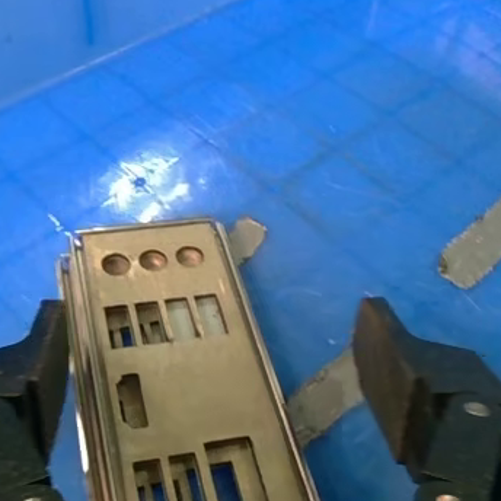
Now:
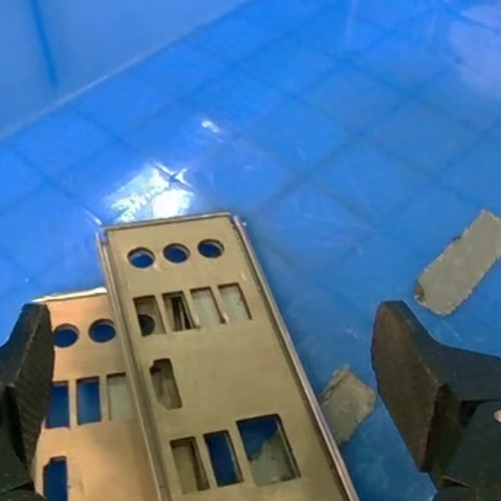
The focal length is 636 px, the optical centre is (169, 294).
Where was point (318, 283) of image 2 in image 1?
[345, 250]
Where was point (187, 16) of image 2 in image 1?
out of view
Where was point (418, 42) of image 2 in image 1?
[446, 34]
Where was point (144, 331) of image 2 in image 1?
moved
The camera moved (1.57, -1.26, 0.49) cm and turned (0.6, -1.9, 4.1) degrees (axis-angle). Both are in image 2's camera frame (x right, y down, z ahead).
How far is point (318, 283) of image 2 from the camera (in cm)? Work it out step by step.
Same point in image 1: (345, 250)
Lens distortion: small
With the camera's turn undone = (345, 250) rotated by (-0.6, 1.9, -4.1) degrees = (364, 243)
Parallax in x = 364 − 318 = 46 px
Pixels from centre = 364 − 169 = 195 px
Depth = (focal length × move right − pixels from centre × move ahead) ÷ parallax = (636 × 1.57 − 195 × 0.49) ÷ 46 = (998.52 − 95.55) ÷ 46 = 902.97 ÷ 46 = 19.6 cm
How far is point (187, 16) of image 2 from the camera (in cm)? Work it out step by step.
Same point in image 1: out of view, so can't triangulate
Depth by eye ≈ 28.1 cm
